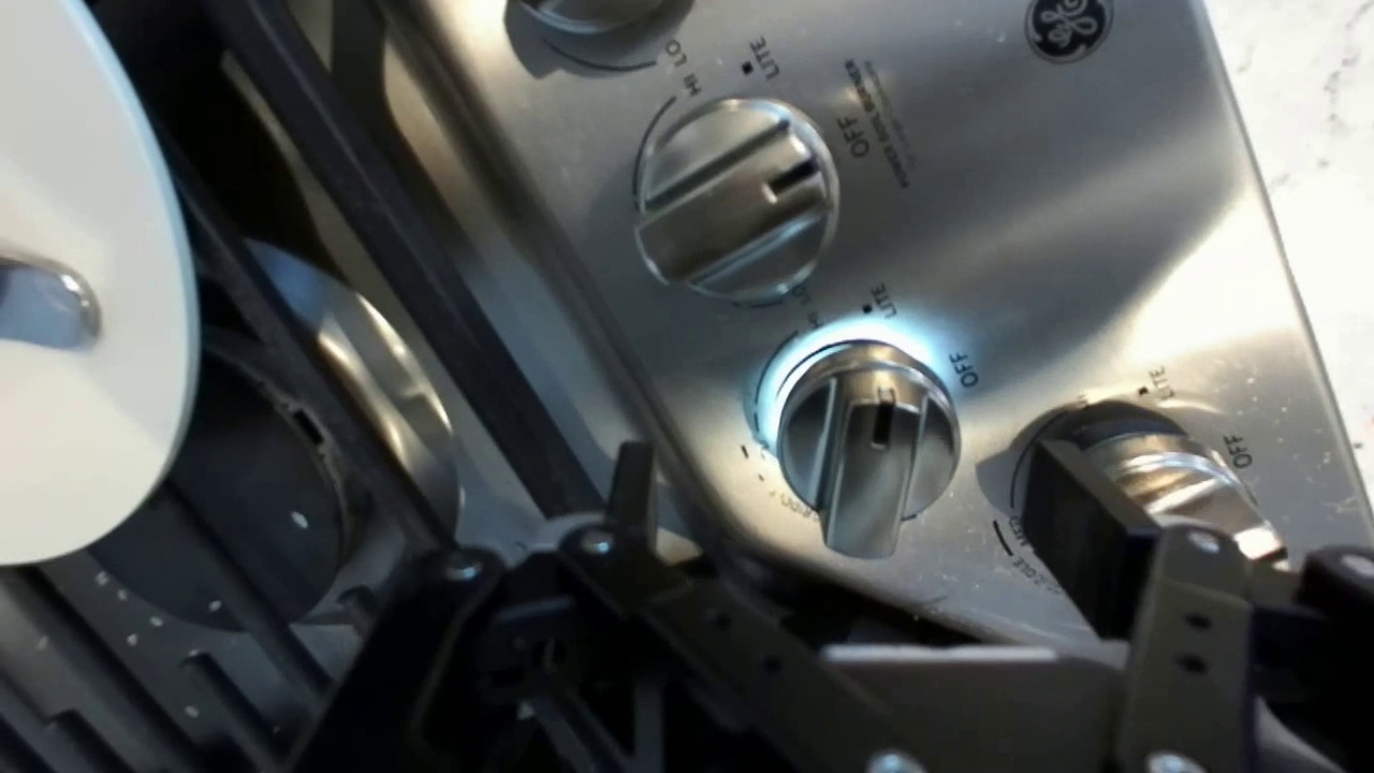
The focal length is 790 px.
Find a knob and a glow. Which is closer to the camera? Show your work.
Knob: at (736, 170), depth ≈ 14.8 cm
Glow: at (861, 329), depth ≈ 19.5 cm
Compare the depths: 14.8 < 19.5
Closer: knob
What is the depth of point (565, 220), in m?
0.199
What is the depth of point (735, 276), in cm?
16.7
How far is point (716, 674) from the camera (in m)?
0.084
